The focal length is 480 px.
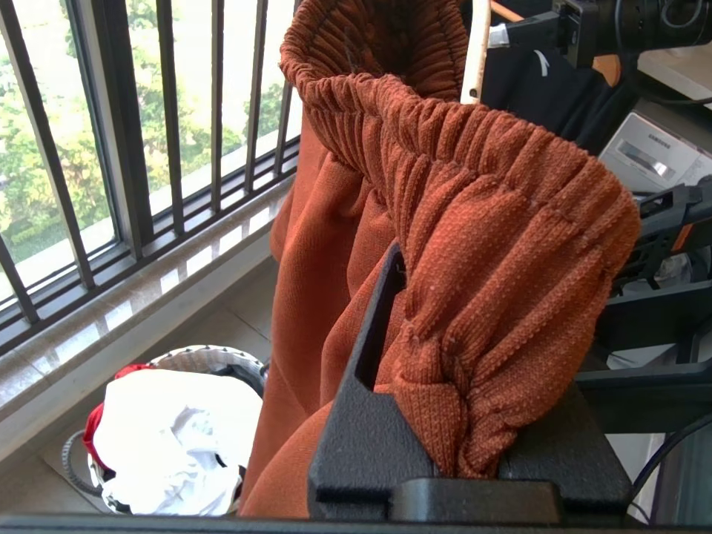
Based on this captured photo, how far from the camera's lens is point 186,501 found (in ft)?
3.15

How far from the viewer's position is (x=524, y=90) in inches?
31.76

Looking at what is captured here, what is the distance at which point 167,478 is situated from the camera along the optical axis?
974 millimetres

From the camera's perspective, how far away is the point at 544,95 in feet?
2.61

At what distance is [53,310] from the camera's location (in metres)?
1.24

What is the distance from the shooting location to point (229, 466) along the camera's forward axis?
1.01 meters

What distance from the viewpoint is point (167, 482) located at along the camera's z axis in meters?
0.97
